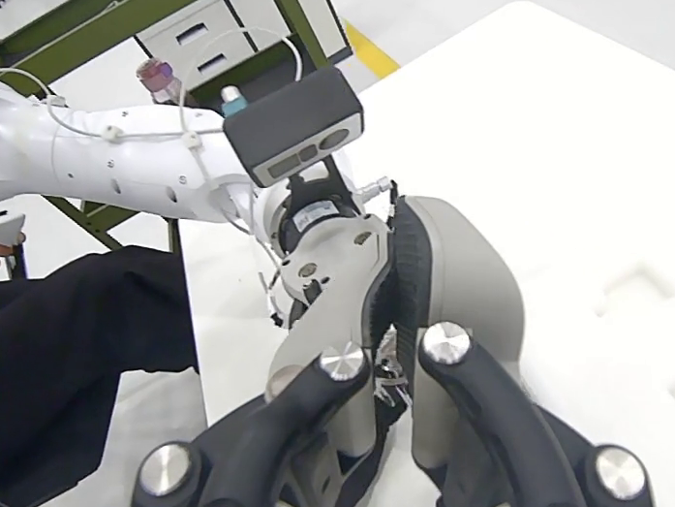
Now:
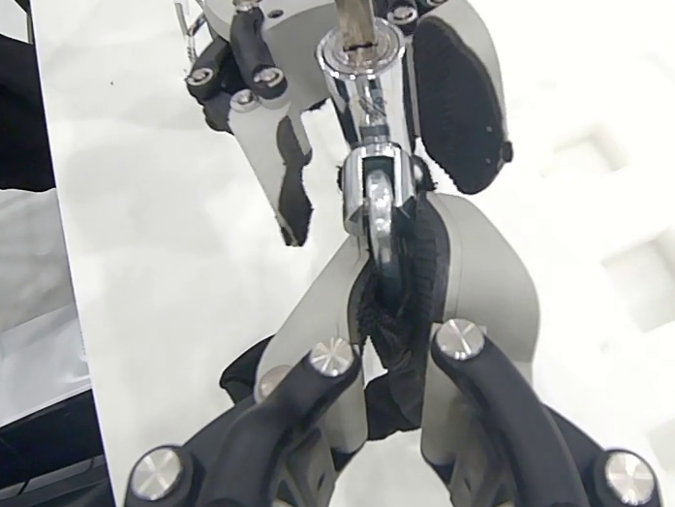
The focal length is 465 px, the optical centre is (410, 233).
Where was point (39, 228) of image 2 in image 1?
[174, 404]
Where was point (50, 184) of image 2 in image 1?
[189, 366]
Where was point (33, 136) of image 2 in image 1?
[178, 327]
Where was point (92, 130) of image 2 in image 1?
[227, 320]
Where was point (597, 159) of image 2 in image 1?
[646, 292]
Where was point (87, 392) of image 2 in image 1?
out of view
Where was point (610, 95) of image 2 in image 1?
[647, 233]
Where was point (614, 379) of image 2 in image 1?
out of view
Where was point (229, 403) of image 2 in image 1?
out of view
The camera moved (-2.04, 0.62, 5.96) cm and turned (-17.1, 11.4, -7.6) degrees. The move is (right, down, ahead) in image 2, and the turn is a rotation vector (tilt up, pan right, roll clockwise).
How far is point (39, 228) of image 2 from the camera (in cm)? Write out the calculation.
Same point in image 1: (174, 404)
Lens distortion: too large to triangulate
Estimated depth ≈ 104.8 cm
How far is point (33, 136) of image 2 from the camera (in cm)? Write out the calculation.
Same point in image 1: (178, 327)
Lens distortion: too large to triangulate
Estimated depth ≈ 52.5 cm
